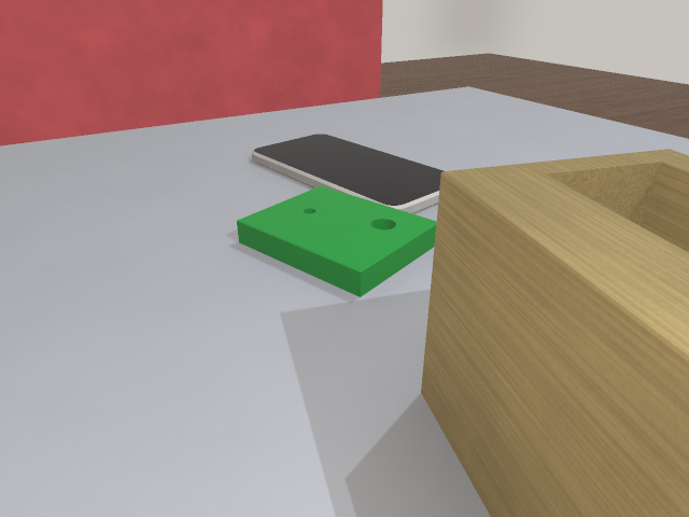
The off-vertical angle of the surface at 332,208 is 90 deg.
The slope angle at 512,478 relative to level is 90 deg.
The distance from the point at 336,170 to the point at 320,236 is 4 inches.
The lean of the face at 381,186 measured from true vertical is 90 deg.
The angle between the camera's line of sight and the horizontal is 29 deg.
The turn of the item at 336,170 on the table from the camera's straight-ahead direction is 42 deg.
